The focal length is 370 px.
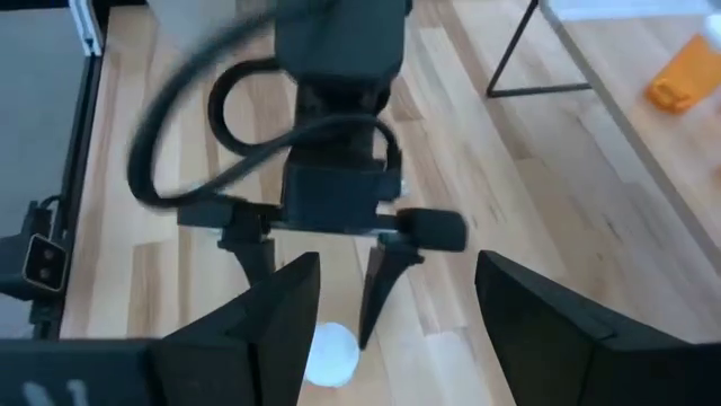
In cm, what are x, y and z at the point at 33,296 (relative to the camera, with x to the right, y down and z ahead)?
(-28.4, 7.7, 31.0)

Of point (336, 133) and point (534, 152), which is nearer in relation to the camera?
point (336, 133)

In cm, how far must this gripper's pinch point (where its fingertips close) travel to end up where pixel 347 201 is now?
7.6

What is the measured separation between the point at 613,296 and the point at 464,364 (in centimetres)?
18.3

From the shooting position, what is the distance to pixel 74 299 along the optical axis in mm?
333

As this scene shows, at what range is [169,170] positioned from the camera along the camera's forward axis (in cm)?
40.9

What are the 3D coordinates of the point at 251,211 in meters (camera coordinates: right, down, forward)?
(-0.071, 0.004, 0.229)

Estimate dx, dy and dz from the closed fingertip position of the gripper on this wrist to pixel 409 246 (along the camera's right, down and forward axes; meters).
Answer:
(0.018, 0.008, 0.129)

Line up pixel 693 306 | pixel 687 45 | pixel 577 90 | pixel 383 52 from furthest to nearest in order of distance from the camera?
pixel 577 90, pixel 693 306, pixel 687 45, pixel 383 52

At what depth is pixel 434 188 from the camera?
42.8 centimetres

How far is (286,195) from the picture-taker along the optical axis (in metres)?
0.179

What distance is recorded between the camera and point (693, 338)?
1.201 feet

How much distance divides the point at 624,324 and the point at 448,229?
0.171 meters

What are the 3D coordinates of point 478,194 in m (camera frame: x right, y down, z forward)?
(0.133, -0.013, 0.430)

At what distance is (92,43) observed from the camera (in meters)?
0.485

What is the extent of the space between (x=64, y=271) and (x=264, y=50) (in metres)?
0.363

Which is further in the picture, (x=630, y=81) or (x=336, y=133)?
(x=630, y=81)

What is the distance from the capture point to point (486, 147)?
466 mm

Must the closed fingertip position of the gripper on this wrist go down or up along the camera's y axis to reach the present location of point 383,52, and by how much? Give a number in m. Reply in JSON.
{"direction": "up", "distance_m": 0.085}

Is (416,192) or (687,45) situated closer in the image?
(687,45)

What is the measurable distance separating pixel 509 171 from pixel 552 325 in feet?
1.351

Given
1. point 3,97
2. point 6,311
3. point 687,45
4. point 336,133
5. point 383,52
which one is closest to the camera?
point 383,52

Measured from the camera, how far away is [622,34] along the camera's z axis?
363 mm

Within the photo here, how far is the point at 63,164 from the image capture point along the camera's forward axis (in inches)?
15.77

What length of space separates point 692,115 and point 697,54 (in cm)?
5.9

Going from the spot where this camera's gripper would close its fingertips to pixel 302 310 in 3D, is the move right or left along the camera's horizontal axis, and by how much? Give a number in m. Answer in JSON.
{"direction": "left", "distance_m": 0.025}
